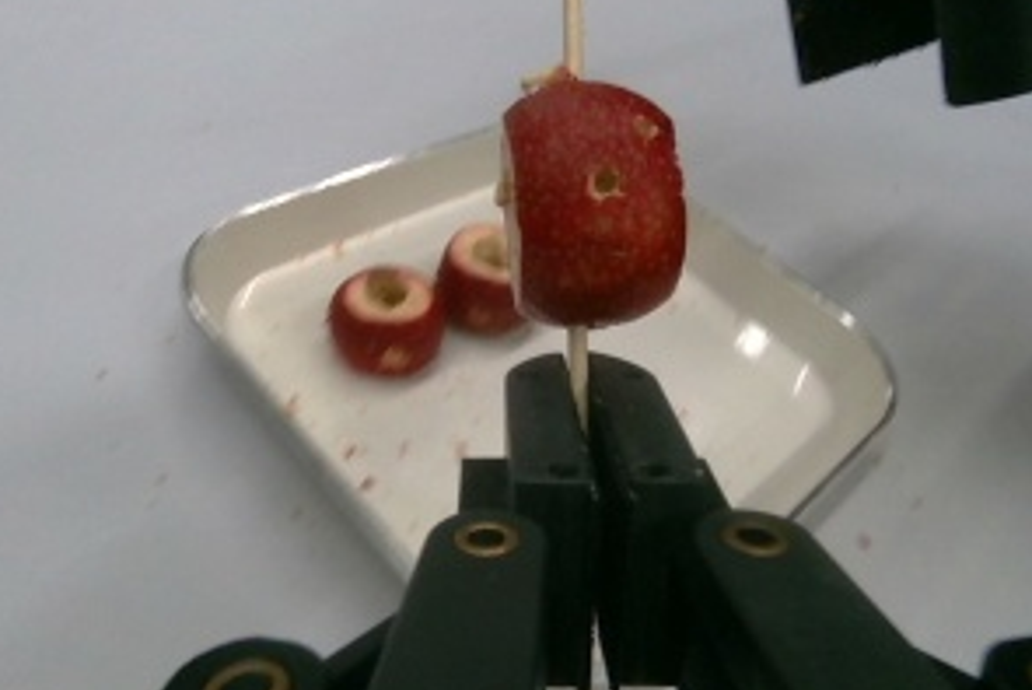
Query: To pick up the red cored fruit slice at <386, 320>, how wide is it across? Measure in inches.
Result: 1 inch
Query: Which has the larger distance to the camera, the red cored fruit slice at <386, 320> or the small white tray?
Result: The small white tray
